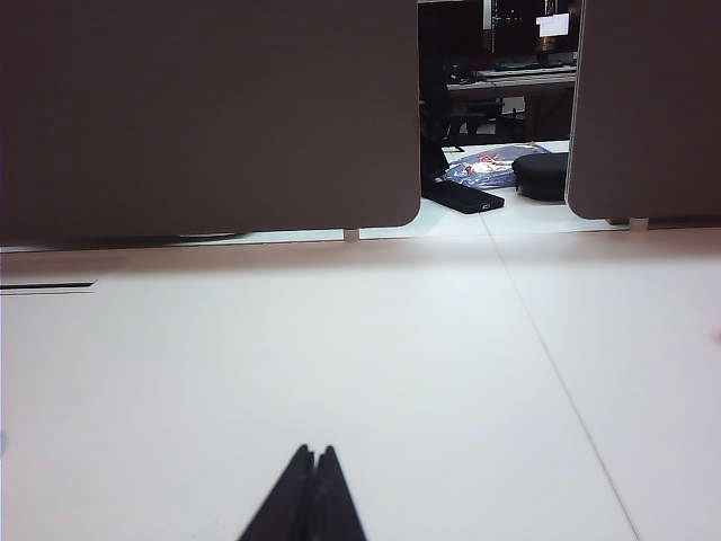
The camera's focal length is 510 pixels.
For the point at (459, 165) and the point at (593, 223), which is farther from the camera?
I'd go with the point at (459, 165).
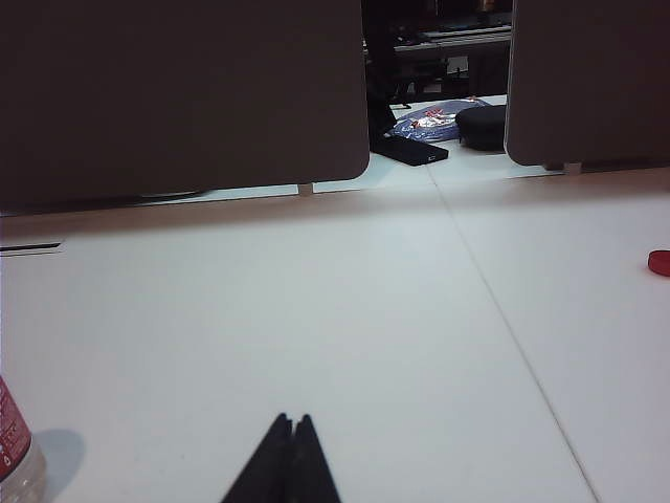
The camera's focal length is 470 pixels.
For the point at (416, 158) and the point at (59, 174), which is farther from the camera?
I'd go with the point at (416, 158).
